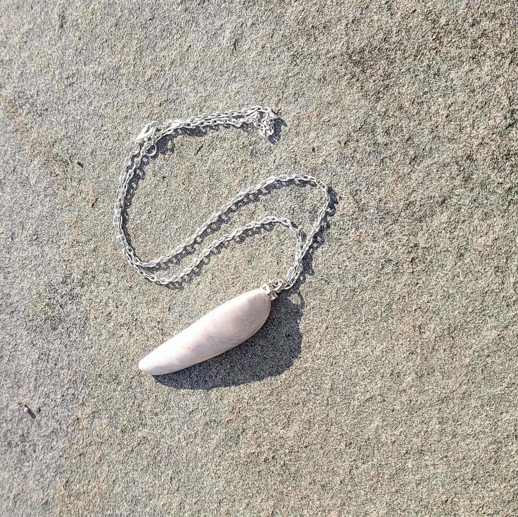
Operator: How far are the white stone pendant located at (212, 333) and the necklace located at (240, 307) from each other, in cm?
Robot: 1.8 cm.
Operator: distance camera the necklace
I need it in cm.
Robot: 27.3 cm.
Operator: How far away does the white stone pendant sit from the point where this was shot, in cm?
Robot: 27.7 cm.
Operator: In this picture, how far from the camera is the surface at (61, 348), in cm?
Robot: 30.6 cm.
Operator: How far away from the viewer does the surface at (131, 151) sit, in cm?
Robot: 29.9 cm.
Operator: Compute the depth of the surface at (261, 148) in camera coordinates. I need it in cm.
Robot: 28.7 cm.
